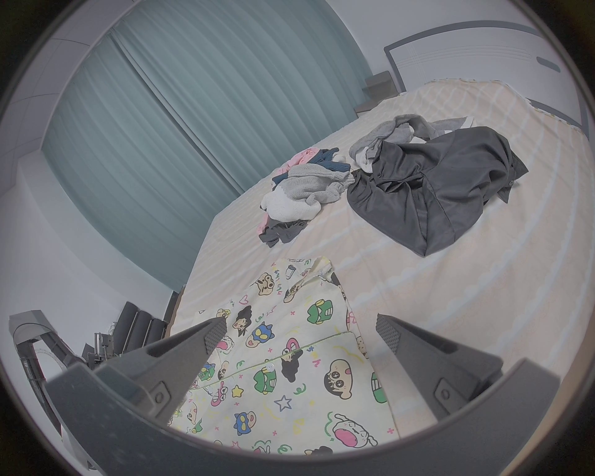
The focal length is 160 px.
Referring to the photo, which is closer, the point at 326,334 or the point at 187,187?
the point at 326,334

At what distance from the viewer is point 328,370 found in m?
0.17

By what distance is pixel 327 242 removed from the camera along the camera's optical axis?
0.35 meters

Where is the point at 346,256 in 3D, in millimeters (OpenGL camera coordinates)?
(93, -35, -295)

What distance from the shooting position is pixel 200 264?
29.06 inches

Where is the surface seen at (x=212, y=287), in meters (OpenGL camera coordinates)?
(-0.295, -0.172, -0.504)

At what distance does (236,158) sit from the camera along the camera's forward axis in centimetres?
125.1

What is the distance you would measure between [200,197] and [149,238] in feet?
2.68

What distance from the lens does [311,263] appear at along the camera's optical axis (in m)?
0.31

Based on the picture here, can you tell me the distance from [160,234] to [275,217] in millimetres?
1722

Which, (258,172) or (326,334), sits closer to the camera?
(326,334)

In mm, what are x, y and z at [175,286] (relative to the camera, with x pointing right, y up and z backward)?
(-1663, -658, -1820)

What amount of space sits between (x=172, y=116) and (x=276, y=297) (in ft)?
5.17

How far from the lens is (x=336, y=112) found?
4.034ft

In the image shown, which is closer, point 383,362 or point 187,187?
point 383,362

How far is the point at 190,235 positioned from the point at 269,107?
1.47m

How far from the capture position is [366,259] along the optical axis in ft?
0.88

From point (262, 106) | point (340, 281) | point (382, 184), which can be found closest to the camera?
point (340, 281)

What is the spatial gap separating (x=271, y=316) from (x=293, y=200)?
27.2 centimetres

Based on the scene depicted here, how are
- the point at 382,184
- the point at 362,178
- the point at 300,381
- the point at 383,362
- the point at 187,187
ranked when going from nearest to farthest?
the point at 383,362
the point at 300,381
the point at 382,184
the point at 362,178
the point at 187,187

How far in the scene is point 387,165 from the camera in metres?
0.33

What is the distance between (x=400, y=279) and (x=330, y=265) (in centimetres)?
12.6

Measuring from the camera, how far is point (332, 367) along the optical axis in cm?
16.8
